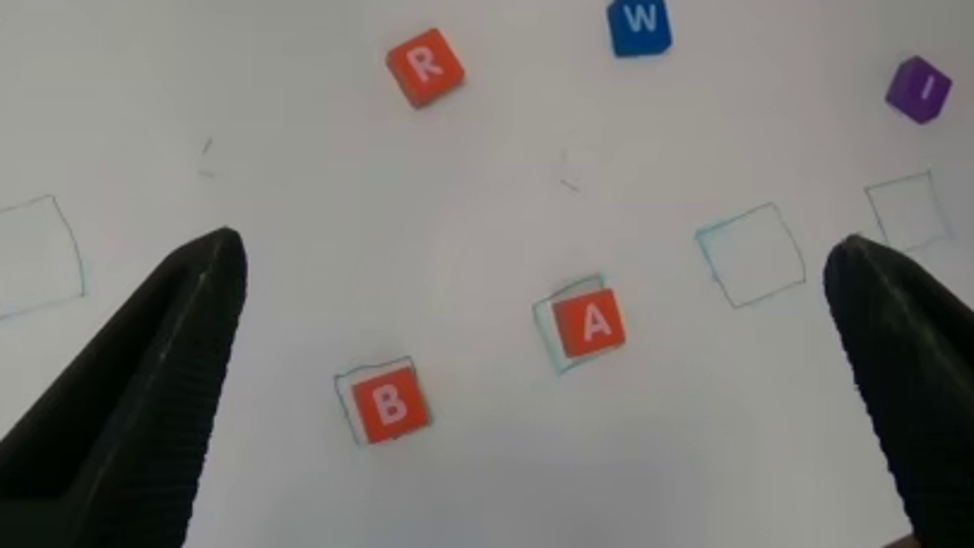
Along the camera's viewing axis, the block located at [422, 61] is 39.9 cm out.
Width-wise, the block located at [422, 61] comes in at 3.0 cm.
